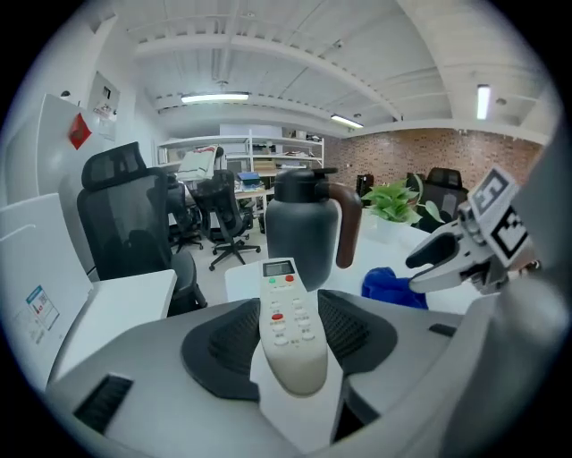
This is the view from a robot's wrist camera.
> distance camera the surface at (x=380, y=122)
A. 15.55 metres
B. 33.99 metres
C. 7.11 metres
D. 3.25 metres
D
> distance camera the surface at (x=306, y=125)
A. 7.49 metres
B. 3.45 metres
B
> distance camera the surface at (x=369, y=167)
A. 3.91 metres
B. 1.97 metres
A
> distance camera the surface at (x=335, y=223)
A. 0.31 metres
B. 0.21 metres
B
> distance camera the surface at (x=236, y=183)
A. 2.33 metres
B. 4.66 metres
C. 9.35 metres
A
